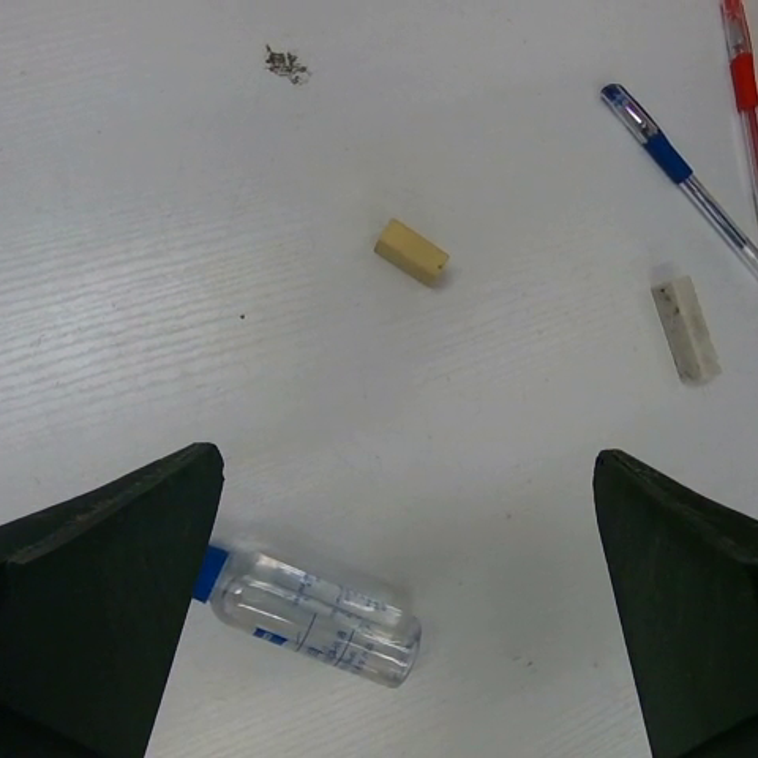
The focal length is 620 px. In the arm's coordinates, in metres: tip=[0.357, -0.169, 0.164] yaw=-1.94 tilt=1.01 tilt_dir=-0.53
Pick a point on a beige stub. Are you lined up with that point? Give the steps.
Beige stub: pixel (403, 245)
Spot straight below the gripper: (341, 458)
Error right in the picture: about 0.024 m
Error up in the picture: about 0.096 m
Picture right, in the arm's axes = (cos(yaw), sin(yaw)) = (cos(-1.94), sin(-1.94)) = (-0.361, -0.933)
Picture up, in the arm's axes = (-sin(yaw), cos(yaw)) = (0.933, -0.361)
Move = error right * picture right + error up * picture up = 0.024 * (-0.361, -0.933) + 0.096 * (0.933, -0.361) = (0.081, -0.057) m
New position = tip + move = (0.357, -0.169) + (0.081, -0.057) = (0.438, -0.226) m
Distance to move = sqrt(0.081^2 + (-0.057)^2) = 0.099 m
Lined up (within 0.02 m)? 0.099 >= 0.02, so no
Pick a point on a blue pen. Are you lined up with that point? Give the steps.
Blue pen: pixel (619, 101)
Spot straight below the gripper: (341, 458)
Error right in the picture: about 0.141 m
Error up in the picture: about 0.187 m
Picture right, in the arm's axes = (cos(yaw), sin(yaw)) = (cos(-1.94), sin(-1.94)) = (-0.361, -0.933)
Picture up, in the arm's axes = (-sin(yaw), cos(yaw)) = (0.933, -0.361)
Move = error right * picture right + error up * picture up = 0.141 * (-0.361, -0.933) + 0.187 * (0.933, -0.361) = (0.124, -0.199) m
New position = tip + move = (0.357, -0.169) + (0.124, -0.199) = (0.481, -0.368) m
Distance to move = sqrt(0.124^2 + (-0.199)^2) = 0.234 m
Lined up (within 0.02 m)? 0.234 >= 0.02, so no
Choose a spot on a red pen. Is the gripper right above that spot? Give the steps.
Red pen: pixel (736, 27)
Spot straight below the gripper: (341, 458)
Error right in the picture: about 0.214 m
Error up in the picture: about 0.239 m
Picture right, in the arm's axes = (cos(yaw), sin(yaw)) = (cos(-1.94), sin(-1.94)) = (-0.361, -0.933)
Picture up, in the arm's axes = (-sin(yaw), cos(yaw)) = (0.933, -0.361)
Move = error right * picture right + error up * picture up = 0.214 * (-0.361, -0.933) + 0.239 * (0.933, -0.361) = (0.146, -0.286) m
New position = tip + move = (0.357, -0.169) + (0.146, -0.286) = (0.503, -0.455) m
Distance to move = sqrt(0.146^2 + (-0.286)^2) = 0.321 m
Lined up (within 0.02 m)? 0.321 >= 0.02, so no
